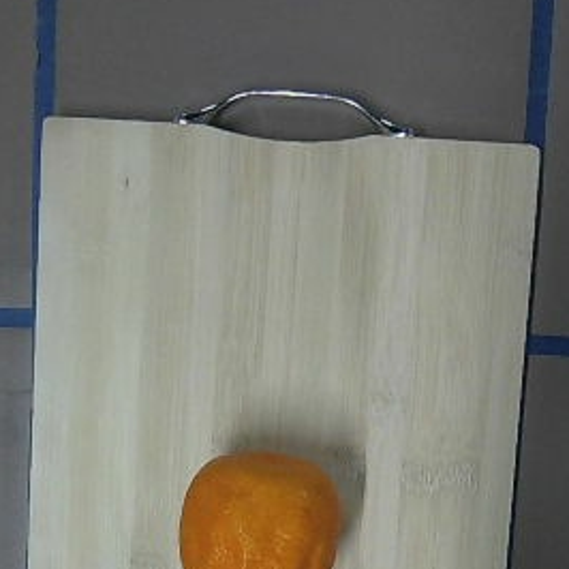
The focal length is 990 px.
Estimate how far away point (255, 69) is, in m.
0.477
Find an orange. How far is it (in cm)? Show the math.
Location: (259, 533)
Opposite edges: (182, 506), (341, 546)
Apparent span = √((341 − 182)² + (546 − 506)²) = 164 px
Real span ≈ 7.5 cm
Distance = focal length × real span / apparent span = 990 × 7.5 / 164 = 45.3 cm
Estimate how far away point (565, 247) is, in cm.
47.9
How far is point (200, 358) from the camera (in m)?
0.490
